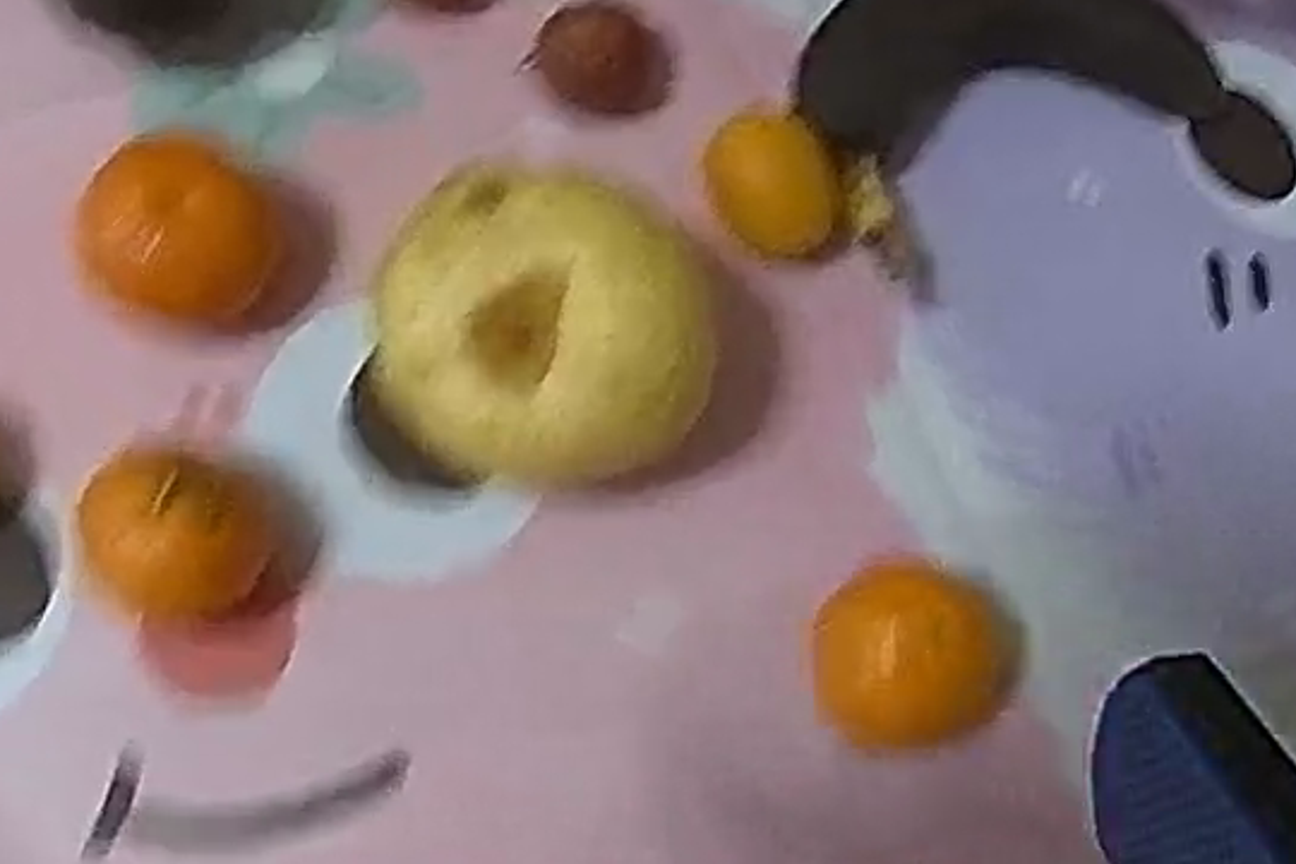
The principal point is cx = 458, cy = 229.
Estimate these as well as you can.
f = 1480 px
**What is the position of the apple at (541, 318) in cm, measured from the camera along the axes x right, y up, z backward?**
1.7, -1.4, -29.6

